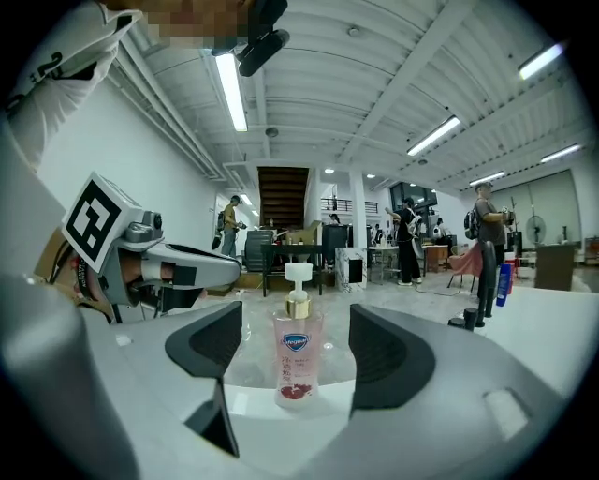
depth of pixel (413, 267) (m) = 2.5
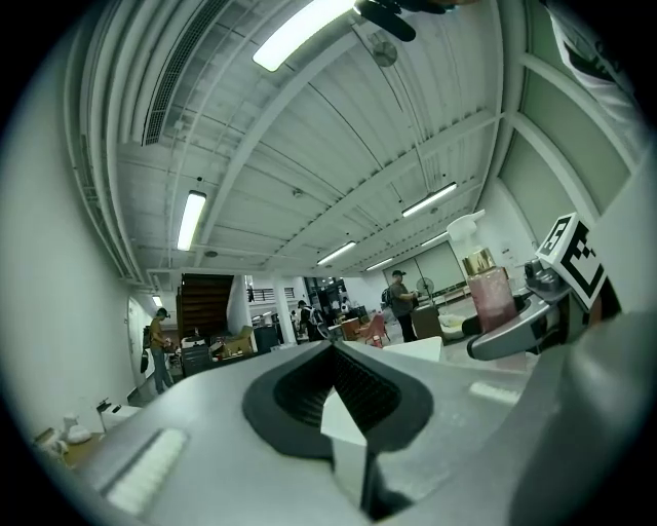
depth of pixel (382, 257) (m) = 4.9
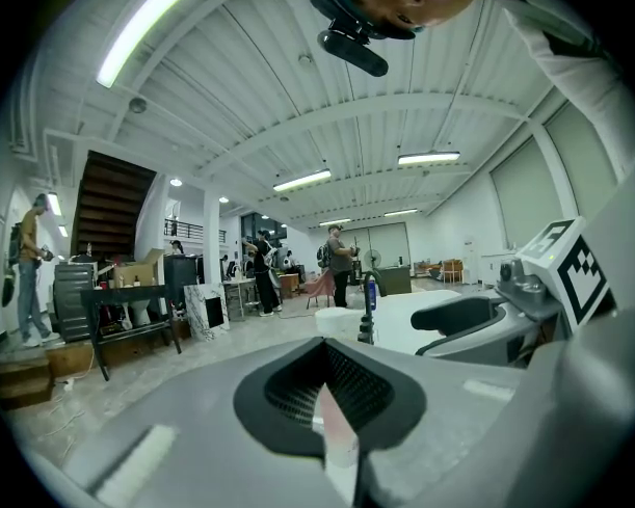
depth of pixel (208, 268) (m) = 2.4
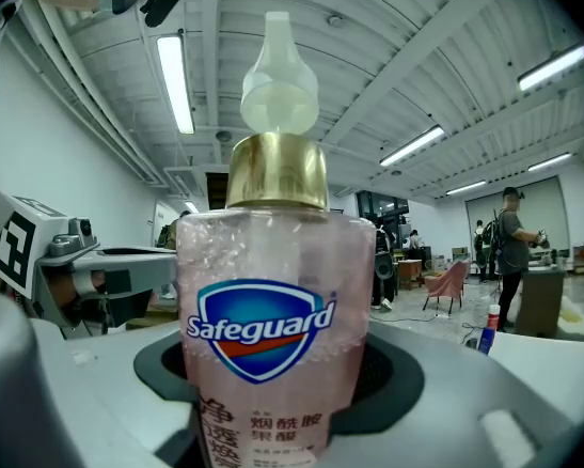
depth of pixel (327, 110) (m) = 1.8
